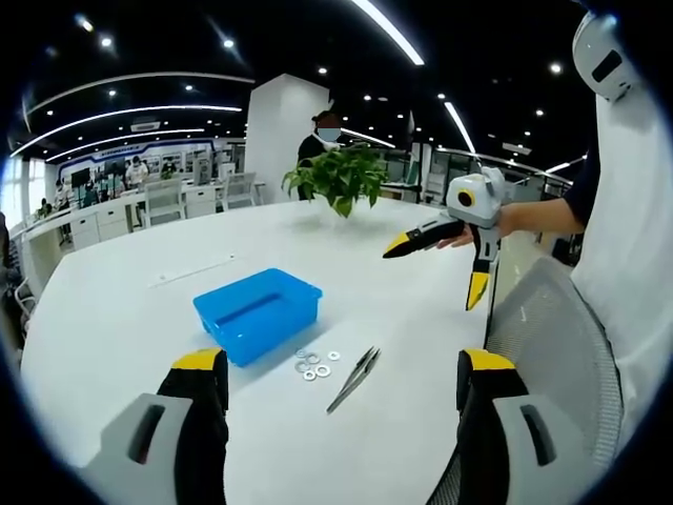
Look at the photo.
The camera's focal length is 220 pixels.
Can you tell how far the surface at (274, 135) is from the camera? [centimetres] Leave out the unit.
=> 296.1
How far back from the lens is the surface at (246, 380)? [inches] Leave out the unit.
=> 8.5
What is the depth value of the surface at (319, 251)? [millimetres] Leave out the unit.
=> 621
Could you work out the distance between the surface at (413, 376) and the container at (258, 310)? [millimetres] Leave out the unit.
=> 260
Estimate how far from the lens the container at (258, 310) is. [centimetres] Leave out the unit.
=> 34.4
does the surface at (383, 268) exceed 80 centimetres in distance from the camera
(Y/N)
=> N
